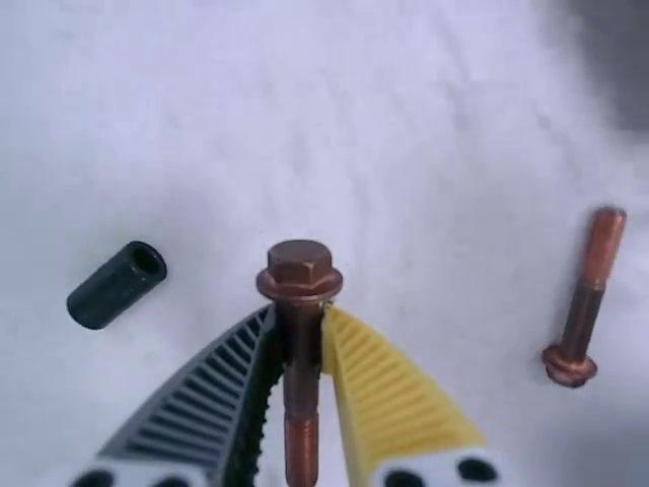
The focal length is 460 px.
> Let me know the depth of the bolt at pixel (298, 271).
[1] 11.7 centimeters
[2] 7.6 centimeters
[3] 18.0 centimeters
1
> What's the distance from my viewpoint to pixel (27, 329)?
[1] 7.0 centimeters
[2] 21.0 centimeters
[3] 12.1 centimeters
2
> Quick one: depth of pixel (386, 366)?
[1] 10.5 centimeters
[2] 14.7 centimeters
1
> In three-dimensional space, how far apart are pixel (27, 329) and the bolt at pixel (298, 271)?
[1] 16.2 centimeters
[2] 35.2 centimeters
1
> From the viewpoint of this shot, is pixel (40, 14) under 24 centimeters away?
[1] Yes
[2] No
1
> depth of pixel (561, 210)
[1] 17.8 centimeters
[2] 9.7 centimeters
1
